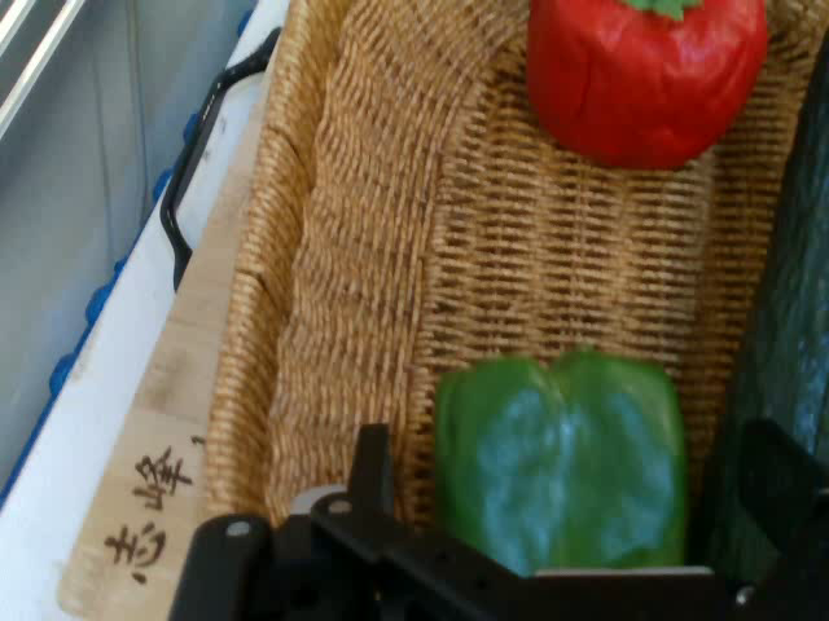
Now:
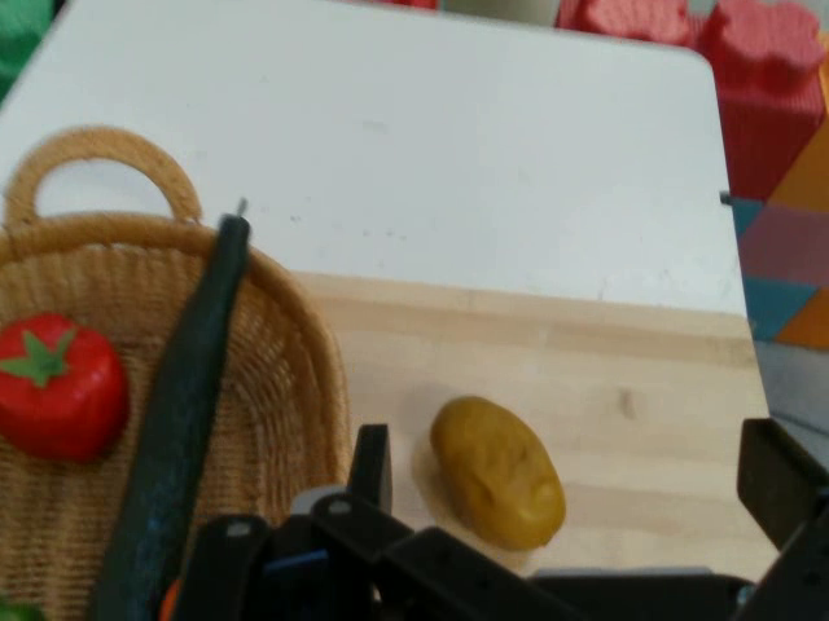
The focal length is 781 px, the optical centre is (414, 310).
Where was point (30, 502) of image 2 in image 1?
[564, 227]
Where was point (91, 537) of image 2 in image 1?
[663, 291]
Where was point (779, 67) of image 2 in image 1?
out of view
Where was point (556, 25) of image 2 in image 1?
out of view
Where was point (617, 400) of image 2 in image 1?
out of view
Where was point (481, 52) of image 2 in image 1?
out of view
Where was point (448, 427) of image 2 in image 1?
out of view
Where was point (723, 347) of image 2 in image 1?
out of view
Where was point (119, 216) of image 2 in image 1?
out of view
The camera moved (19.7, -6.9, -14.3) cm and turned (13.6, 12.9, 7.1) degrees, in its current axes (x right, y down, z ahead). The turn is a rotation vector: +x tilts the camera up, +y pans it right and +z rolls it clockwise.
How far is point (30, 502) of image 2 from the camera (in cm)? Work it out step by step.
Match in image 1: (564, 227)
Lens distortion: small
With the camera's turn undone = (564, 227) rotated by (-13.6, -12.9, -7.1) degrees = (386, 407)
Parallax in x = 386 - 30 = 356 px
Pixels from centre = 386 - 414 = -28 px
Depth = (focal length * move right - pixels from centre * move ahead) / parallax = (781 * 19.7 - (-28) * (-14.3)) / 356 = (15385.7 - 400.4) / 356 = 14985.3 / 356 = 42.1 cm
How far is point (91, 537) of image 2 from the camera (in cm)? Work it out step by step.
Match in image 1: (663, 291)
Lens distortion: small
With the camera's turn undone = (663, 291) rotated by (-13.6, -12.9, -7.1) degrees = (489, 456)
Parallax in x = 489 - 91 = 398 px
Pixels from centre = 489 - 414 = 75 px
Depth = (focal length * move right - pixels from centre * move ahead) / parallax = (781 * 19.7 - 75 * (-14.3)) / 398 = (15385.7 - (-1072.5)) / 398 = 16458.2 / 398 = 41.4 cm
